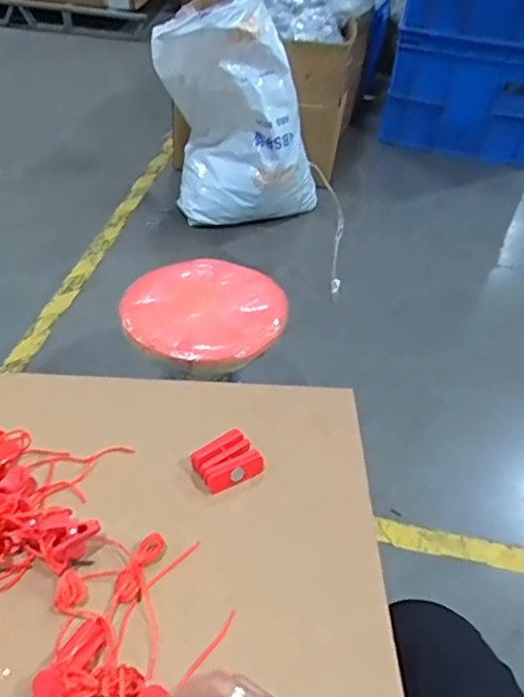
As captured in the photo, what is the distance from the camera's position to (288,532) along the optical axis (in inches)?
23.99

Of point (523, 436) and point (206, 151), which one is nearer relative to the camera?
point (523, 436)

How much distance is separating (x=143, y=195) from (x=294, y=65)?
1.889 ft

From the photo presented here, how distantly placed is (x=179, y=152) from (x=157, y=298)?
1.020m

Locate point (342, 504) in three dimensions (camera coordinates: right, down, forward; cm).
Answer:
(7.8, 15.1, 59.4)

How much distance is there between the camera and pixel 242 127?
162.6 centimetres

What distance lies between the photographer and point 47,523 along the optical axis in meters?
0.521

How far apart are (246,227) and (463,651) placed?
1388 mm

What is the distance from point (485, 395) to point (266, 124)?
880 millimetres

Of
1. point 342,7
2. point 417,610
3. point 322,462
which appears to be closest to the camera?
point 417,610

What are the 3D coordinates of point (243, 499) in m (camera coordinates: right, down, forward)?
(-0.019, 0.151, 0.615)

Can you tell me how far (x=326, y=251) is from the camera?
5.540 ft

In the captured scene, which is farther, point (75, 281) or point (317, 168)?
point (317, 168)

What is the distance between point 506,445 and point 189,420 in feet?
3.387

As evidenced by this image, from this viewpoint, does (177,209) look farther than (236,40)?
Yes

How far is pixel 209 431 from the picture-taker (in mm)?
634

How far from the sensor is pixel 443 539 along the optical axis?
1.059m

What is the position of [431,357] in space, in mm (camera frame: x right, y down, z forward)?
(412, 22, 1477)

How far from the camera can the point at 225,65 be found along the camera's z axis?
1482mm

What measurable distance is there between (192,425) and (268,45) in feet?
3.908

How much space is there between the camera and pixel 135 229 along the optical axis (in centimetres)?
171.7

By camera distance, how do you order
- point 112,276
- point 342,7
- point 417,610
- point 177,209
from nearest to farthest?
point 417,610
point 112,276
point 177,209
point 342,7

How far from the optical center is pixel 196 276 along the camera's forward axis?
1083 mm
